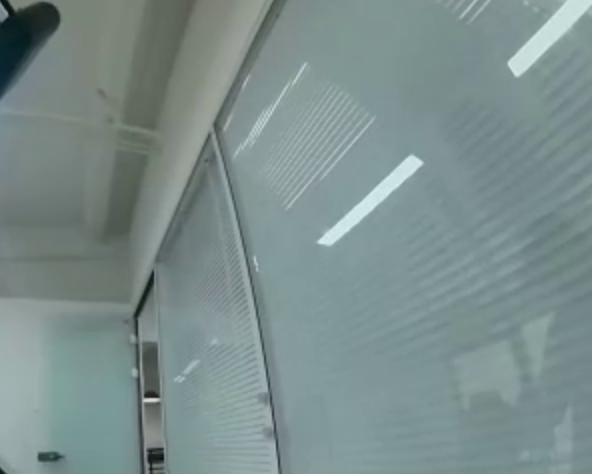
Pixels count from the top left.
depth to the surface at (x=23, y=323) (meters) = 1.82
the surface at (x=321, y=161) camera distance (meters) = 0.82
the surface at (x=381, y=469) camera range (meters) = 0.49
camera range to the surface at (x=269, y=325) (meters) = 0.87
